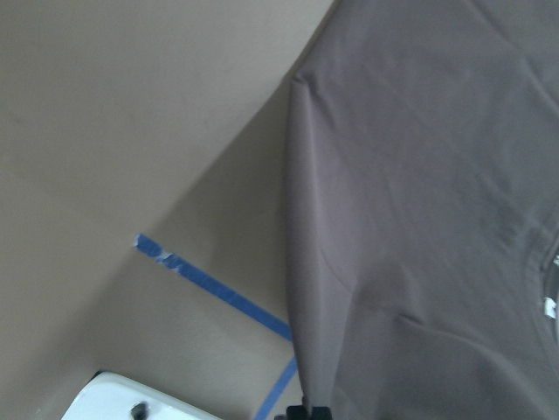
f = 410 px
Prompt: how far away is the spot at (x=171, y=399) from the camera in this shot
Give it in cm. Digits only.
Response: 29.0

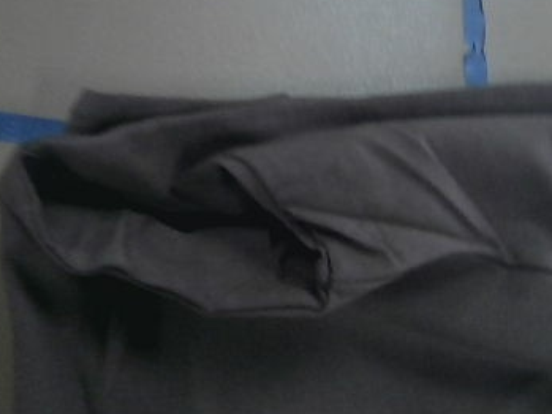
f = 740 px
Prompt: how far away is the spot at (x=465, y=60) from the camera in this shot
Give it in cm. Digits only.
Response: 29.9

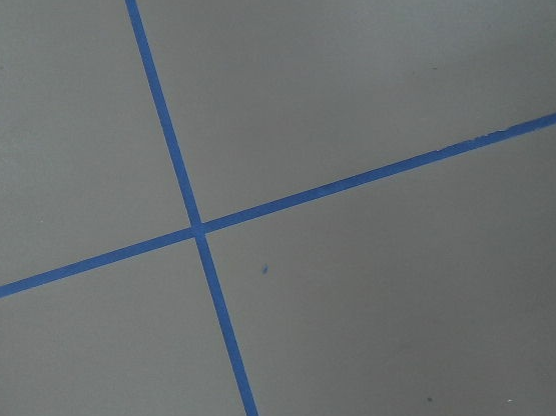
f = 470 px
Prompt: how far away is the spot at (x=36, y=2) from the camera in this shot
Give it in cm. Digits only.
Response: 46.0

